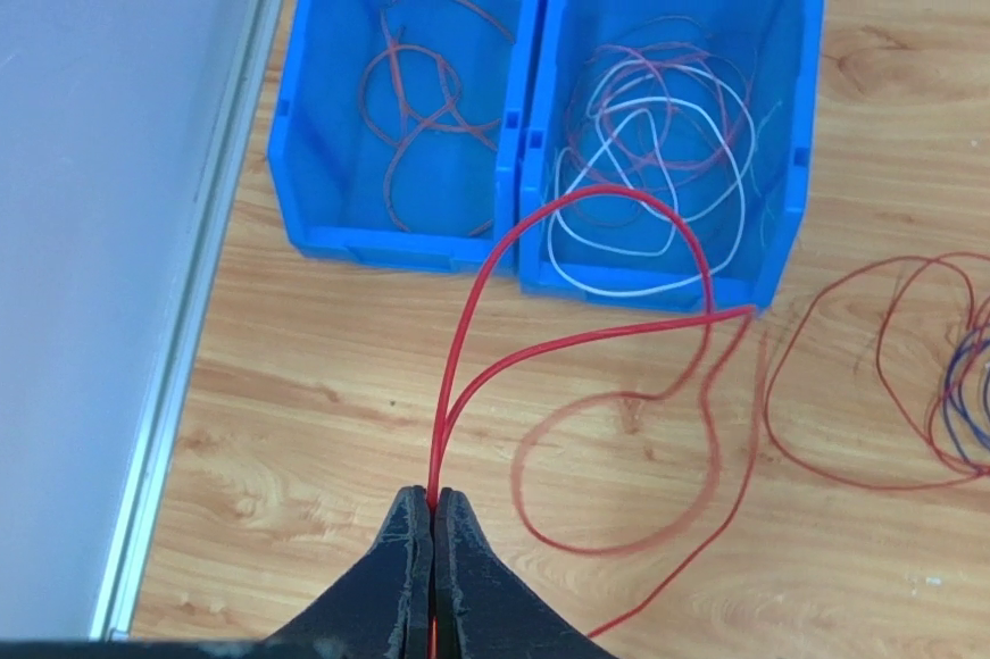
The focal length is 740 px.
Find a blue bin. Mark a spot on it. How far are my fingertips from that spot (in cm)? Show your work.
Where the fingertips would meet: pixel (435, 510), depth: about 14.9 cm
Blue bin: pixel (456, 177), depth: about 53.9 cm
Ahead = object depth - fingertip depth = 53.9 - 14.9 = 39.0 cm
Right of the fingertips: about 1.4 cm
Down from the fingertips: about -19.3 cm
Total distance = sqrt(ahead^2 + right^2 + down^2) = sqrt(39.0^2 + 1.4^2 + (-19.3)^2) = 43.5 cm
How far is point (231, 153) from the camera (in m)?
0.635
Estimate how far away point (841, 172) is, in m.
0.497
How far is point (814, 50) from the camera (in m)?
0.398
